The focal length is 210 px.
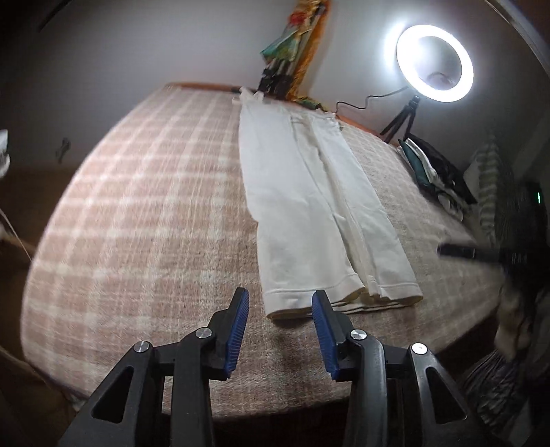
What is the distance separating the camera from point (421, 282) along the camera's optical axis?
0.226 m

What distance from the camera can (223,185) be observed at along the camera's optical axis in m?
0.213

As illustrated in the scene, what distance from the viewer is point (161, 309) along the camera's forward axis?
0.419ft

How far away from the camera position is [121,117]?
0.430 m

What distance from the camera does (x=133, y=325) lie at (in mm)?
113

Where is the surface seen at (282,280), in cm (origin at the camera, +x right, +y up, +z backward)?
(0.4, -3.4, -16.2)

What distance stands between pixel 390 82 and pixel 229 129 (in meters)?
0.521

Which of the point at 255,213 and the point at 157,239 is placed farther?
the point at 255,213

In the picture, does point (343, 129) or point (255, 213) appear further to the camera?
point (343, 129)

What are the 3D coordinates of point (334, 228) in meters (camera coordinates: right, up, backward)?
(0.059, 0.010, -0.214)

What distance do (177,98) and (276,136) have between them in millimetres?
234

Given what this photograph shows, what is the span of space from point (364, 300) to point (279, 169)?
0.575 ft

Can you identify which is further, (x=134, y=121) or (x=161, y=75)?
(x=161, y=75)

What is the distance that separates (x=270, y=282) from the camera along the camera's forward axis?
159 mm

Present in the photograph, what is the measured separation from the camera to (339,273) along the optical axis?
0.183m

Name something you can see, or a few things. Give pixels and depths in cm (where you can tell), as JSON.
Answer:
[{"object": "lit ring light", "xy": [435, 64]}, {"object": "pink checked bed cover", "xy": [144, 213], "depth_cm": 16.5}]

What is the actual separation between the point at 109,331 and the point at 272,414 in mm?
129

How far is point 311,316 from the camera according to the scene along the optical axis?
159 mm
